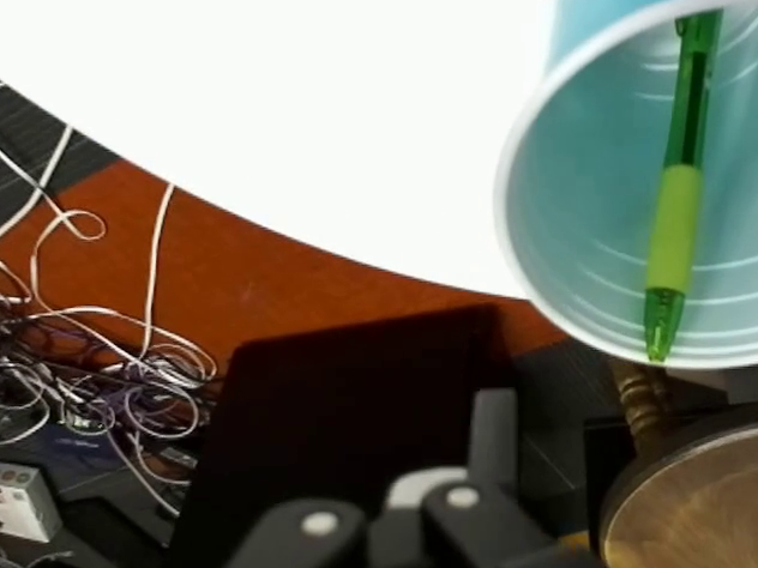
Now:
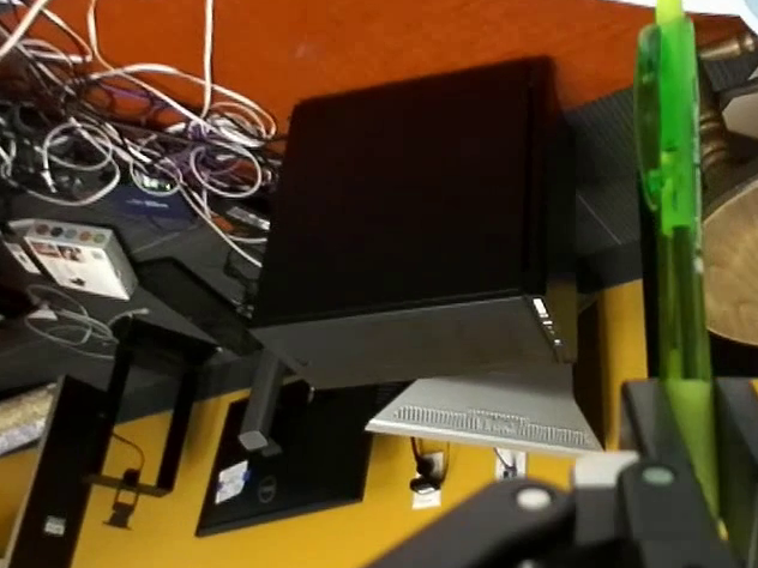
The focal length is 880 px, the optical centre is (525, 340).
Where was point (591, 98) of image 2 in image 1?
[540, 345]
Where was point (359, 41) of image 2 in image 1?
[303, 287]
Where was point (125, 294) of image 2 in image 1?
[45, 536]
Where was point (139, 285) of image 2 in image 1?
[63, 527]
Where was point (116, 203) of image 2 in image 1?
[44, 442]
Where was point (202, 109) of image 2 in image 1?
[140, 350]
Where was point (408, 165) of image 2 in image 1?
[344, 412]
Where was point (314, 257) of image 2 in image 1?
[236, 508]
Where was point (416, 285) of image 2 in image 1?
hidden
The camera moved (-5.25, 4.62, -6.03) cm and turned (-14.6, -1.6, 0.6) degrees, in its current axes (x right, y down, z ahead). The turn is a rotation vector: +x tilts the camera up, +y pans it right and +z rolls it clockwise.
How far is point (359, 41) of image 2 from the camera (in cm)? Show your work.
Same point in image 1: (303, 287)
Lens distortion: small
Without the rotation = (303, 287) rotated by (14.6, 1.6, -0.6) degrees = (317, 57)
Parallax in x = 317 - 359 = -42 px
Pixels from centre = 317 - 525 = -208 px
Depth = (focal length * move right - pixels from centre * move ahead) / parallax = (880 * (-5.25) - (-208) * (-6.03)) / (-42) = (-4620 - 1254.24) / (-42) = -5874.24 / (-42) = 139.9 cm
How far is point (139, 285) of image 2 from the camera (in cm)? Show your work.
Same point in image 1: (63, 527)
Lens distortion: small
Without the rotation = (63, 527) rotated by (14.6, 1.6, -0.6) degrees = (104, 304)
Parallax in x = 104 - 139 = -35 px
Pixels from centre = 104 - 525 = -421 px
Depth = (focal length * move right - pixels from centre * move ahead) / parallax = (880 * (-5.25) - (-421) * (-6.03)) / (-35) = (-4620 - 2538.63) / (-35) = -7158.63 / (-35) = 204.5 cm
